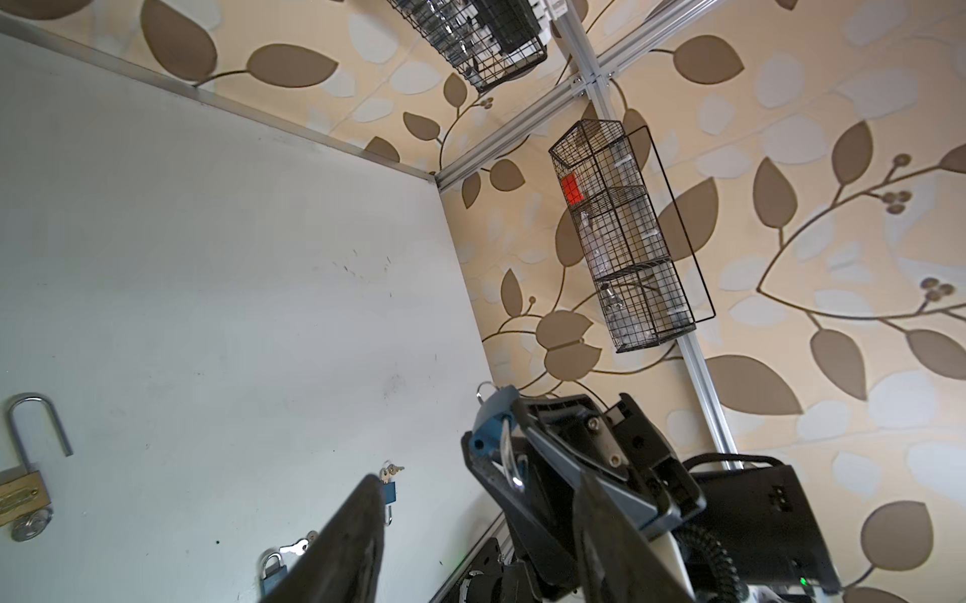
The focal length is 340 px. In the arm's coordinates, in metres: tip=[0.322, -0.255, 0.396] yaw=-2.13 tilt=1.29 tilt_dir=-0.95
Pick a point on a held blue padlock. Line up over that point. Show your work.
Held blue padlock: at (491, 422)
Going straight down, the gripper lands at: (111, 544)
Offset right in the image ≈ 0.036 m
Offset up in the image ≈ 0.032 m
Image right, in the arm's axes = (cos(yaw), sin(yaw)) = (cos(-2.13), sin(-2.13)) = (-0.531, -0.848)
Image up, in the arm's axes = (-sin(yaw), cos(yaw)) = (0.848, -0.531)
Move = offset right × image right + offset up × image up = 0.036 × (-0.531, -0.848) + 0.032 × (0.848, -0.531) = (0.008, -0.048) m
New position = tip + move = (0.322, -0.255) + (0.008, -0.048) = (0.330, -0.303) m
Length of the move = √(0.008² + (-0.048)²) = 0.049 m
Lined up before the move (within 0.02 m)? 0.049 ≥ 0.02, so no
